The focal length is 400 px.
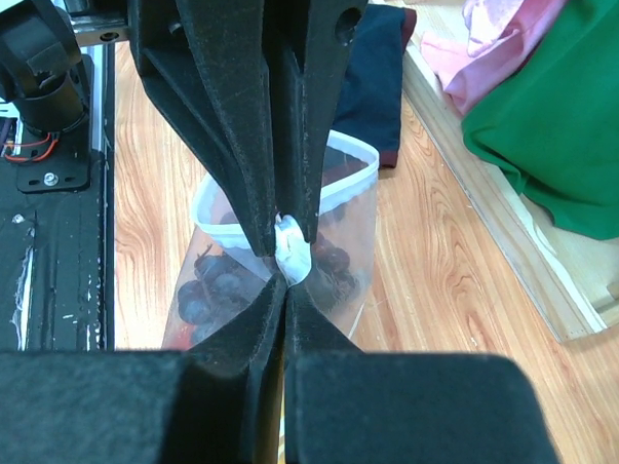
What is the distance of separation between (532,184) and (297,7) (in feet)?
1.61

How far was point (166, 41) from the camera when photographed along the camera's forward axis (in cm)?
11.9

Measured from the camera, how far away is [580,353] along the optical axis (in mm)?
427

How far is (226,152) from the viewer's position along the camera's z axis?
0.416 feet

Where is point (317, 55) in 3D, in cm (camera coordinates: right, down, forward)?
(0.2, -4.5, 10.2)

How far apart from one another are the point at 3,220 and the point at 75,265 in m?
0.09

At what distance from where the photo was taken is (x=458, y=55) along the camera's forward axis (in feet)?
1.94

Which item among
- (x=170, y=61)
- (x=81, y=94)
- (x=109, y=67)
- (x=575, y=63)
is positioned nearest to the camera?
(x=170, y=61)

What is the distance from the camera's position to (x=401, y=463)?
2.8cm

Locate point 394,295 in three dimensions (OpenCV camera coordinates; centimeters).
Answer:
(9.1, 6.7, 42.7)

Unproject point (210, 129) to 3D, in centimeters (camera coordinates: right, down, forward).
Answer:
(-3.1, -3.2, 12.6)

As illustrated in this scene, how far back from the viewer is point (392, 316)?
41.6 cm

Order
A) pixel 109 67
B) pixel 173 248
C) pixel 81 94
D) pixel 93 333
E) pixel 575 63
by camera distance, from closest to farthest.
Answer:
pixel 575 63
pixel 93 333
pixel 173 248
pixel 81 94
pixel 109 67

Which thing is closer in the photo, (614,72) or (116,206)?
(614,72)

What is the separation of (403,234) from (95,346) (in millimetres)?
337

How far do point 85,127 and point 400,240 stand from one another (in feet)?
1.27

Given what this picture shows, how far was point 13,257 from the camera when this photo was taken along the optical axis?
1.259 feet

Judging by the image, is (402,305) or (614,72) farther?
(402,305)

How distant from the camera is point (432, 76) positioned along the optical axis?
1.667 ft

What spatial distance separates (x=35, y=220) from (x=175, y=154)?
0.16 meters

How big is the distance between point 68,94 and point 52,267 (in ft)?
0.59

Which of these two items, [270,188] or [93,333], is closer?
[270,188]

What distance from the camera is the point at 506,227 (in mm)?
451
